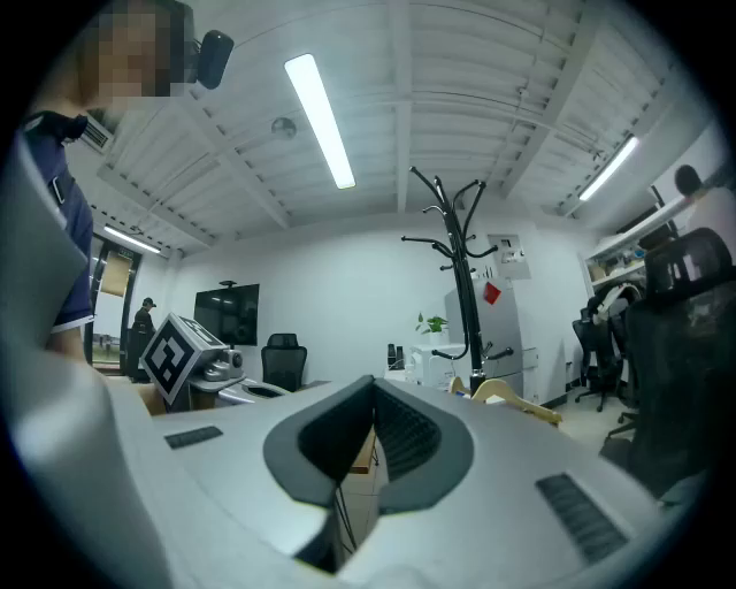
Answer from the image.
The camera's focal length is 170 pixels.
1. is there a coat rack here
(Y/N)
Y
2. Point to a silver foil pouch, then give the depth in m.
silver foil pouch not found
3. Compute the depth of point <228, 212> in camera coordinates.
2.1 m
